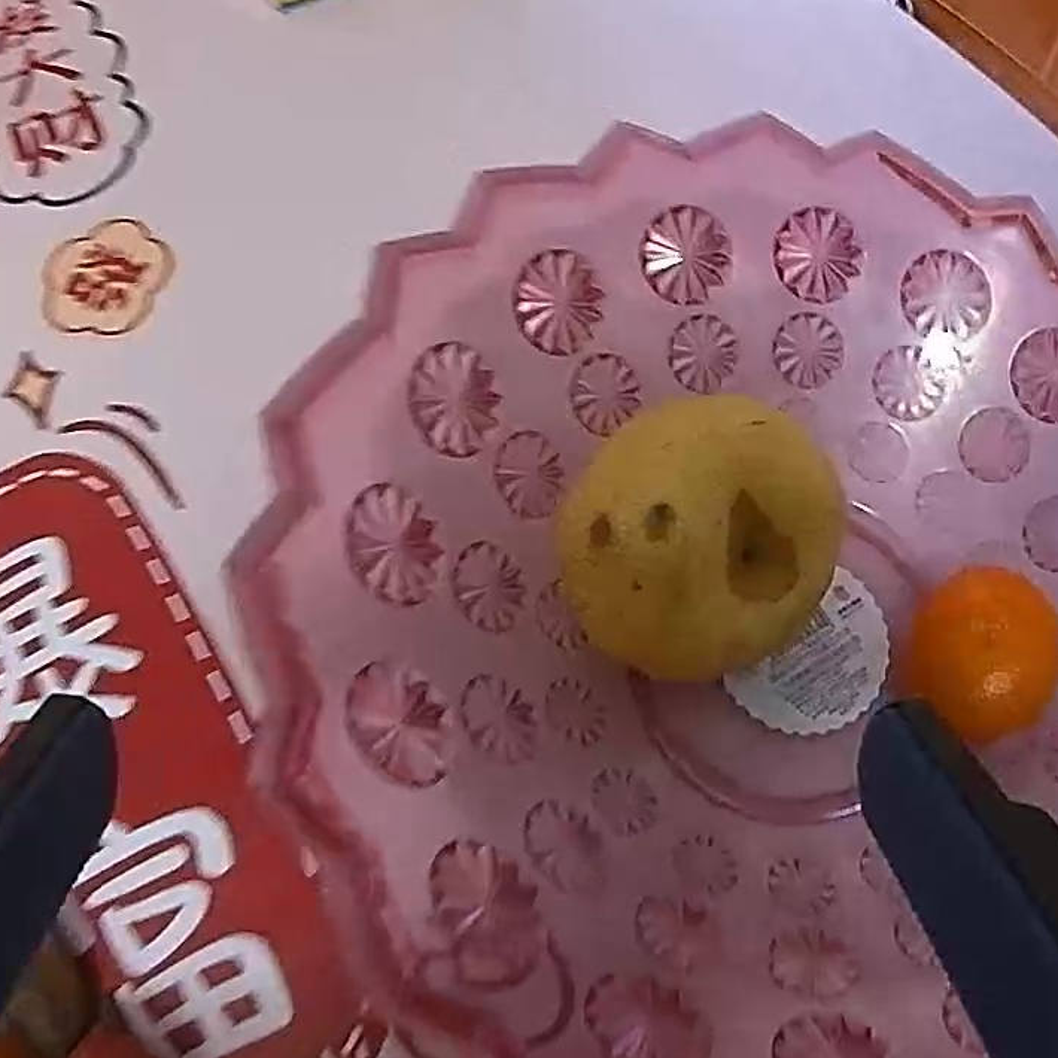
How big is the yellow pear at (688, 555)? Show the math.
True span ≈ 7.0 cm
Opposite edges: (609, 659), (792, 419)
Span in the image = √((792 − 609)² + (659 − 419)²) = 302 px
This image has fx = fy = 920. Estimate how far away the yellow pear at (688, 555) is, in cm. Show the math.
Distance = focal length × true span / span in the image = 920 × 7.0 / 302 = 21.3 cm
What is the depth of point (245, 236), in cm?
32.0
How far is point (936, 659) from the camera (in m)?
0.209
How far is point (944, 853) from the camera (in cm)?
8.4
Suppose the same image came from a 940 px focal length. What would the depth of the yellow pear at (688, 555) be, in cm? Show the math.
Distance = focal length × true span / span in the image = 940 × 7.0 / 302 = 21.8 cm
